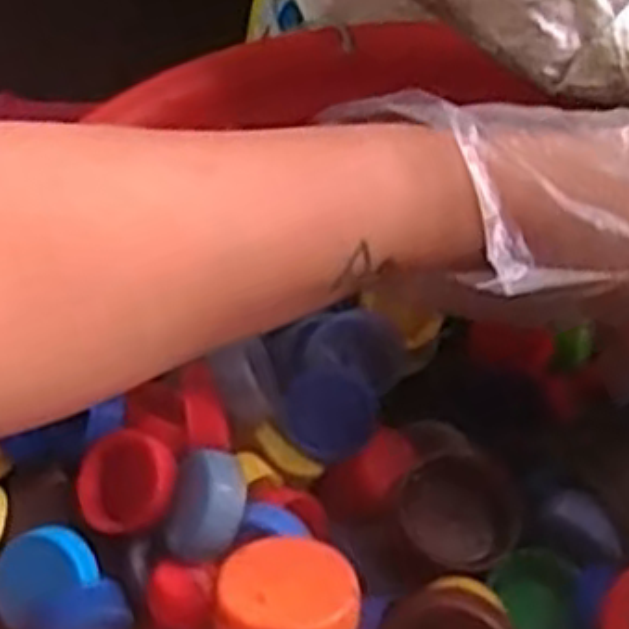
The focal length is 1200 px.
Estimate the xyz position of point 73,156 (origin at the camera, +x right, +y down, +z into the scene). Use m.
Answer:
(-0.059, -0.039, 0.292)

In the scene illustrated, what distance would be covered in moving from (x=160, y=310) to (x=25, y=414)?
0.04m

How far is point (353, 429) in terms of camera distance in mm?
402

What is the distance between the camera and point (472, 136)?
0.33m

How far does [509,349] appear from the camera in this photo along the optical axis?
44.2 centimetres

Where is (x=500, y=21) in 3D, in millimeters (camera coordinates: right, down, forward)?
(64, -101, 403)

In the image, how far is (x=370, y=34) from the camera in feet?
1.61

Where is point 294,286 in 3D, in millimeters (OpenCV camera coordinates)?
(-6, -8, 329)

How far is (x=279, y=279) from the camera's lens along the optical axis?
1.059ft

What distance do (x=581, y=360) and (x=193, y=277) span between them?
0.621 ft

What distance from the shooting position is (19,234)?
280 millimetres

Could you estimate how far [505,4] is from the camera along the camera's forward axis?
399 mm

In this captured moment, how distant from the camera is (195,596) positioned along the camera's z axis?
1.143 feet

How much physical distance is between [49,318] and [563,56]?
0.21 meters

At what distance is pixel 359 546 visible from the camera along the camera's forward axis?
0.40m

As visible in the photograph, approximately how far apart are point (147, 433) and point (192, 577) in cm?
4.5
